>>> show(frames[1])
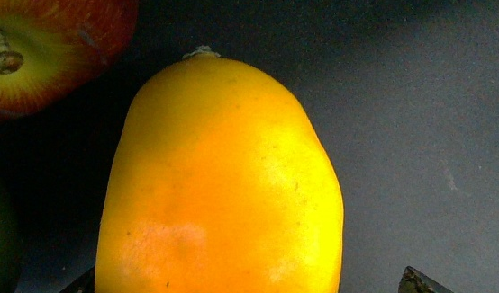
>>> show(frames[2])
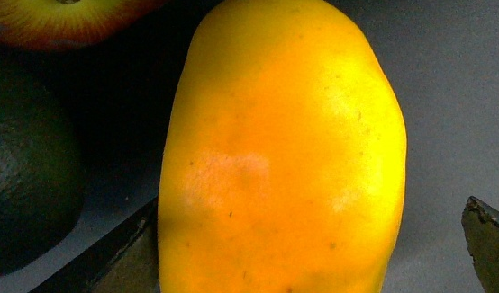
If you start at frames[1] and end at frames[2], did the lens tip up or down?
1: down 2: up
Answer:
1: down
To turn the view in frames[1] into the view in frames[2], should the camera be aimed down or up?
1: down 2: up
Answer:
1: down
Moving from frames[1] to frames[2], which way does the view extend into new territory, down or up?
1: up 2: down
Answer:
2: down
